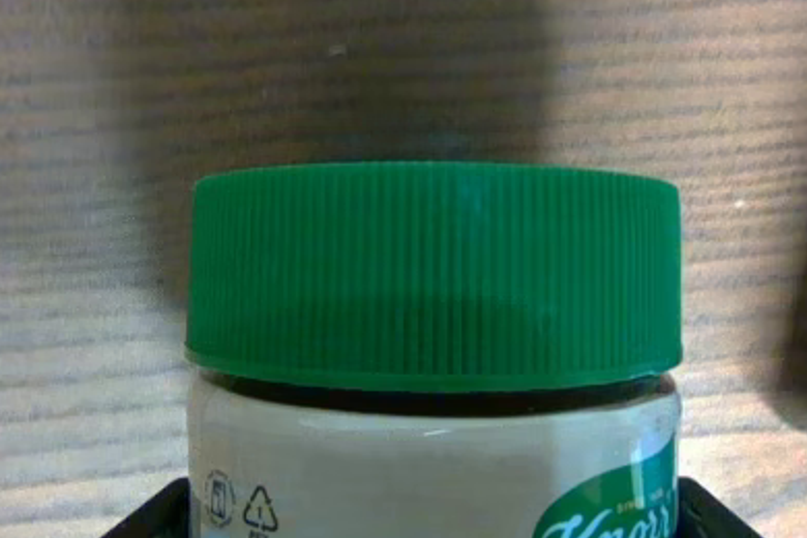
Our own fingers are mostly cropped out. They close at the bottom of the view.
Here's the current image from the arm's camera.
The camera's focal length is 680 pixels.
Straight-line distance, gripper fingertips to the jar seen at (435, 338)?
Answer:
0.042 m
